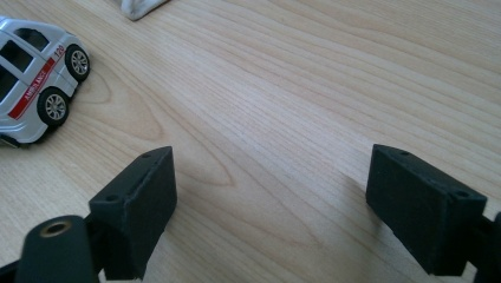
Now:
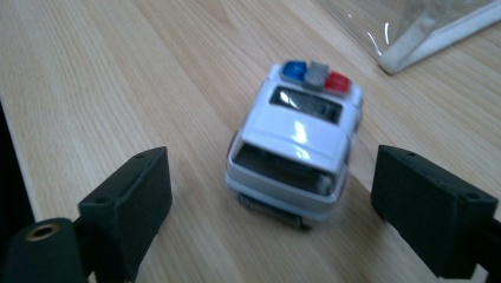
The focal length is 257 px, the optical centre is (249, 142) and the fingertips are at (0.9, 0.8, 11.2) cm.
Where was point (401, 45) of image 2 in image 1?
out of view
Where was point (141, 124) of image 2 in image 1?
out of view
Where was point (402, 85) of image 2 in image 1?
[143, 26]
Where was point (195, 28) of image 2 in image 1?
out of view
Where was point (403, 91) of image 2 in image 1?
[143, 30]
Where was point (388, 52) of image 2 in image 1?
[122, 2]
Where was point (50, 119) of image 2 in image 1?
out of view
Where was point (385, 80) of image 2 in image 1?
[129, 25]
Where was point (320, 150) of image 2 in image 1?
out of view
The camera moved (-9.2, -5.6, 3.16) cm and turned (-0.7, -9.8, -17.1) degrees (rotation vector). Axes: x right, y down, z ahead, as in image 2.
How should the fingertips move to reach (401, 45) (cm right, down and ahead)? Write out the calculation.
Match in image 1: out of view, so can't triangulate
Estimated depth ≈ 12.5 cm
Right of the camera = (x − centre x) × depth / focal length = (401 − 249) × 12.5 / 257 = 7.4 cm
Down from the camera = (y − centre y) × depth / focal length = (45 − 142) × 12.5 / 257 = -4.7 cm
Offset = (right, down, depth) − fingertips = (7.4, -4.7, 12.5) − (0.9, 0.8, 11.2) = (6.5, -5.5, 1.3) cm
Is that point where the fingertips would close? no
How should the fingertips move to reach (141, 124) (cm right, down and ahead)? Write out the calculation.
Match in image 1: out of view, so can't triangulate
Estimated depth ≈ 11.9 cm
Right of the camera = (x − centre x) × depth / focal length = (141 − 249) × 11.9 / 257 = -5.0 cm
Down from the camera = (y − centre y) × depth / focal length = (124 − 142) × 11.9 / 257 = -0.8 cm
Offset = (right, down, depth) − fingertips = (-5.0, -0.8, 11.9) − (0.9, 0.8, 11.2) = (-5.9, -1.6, 0.7) cm
Is that point where the fingertips would close? no
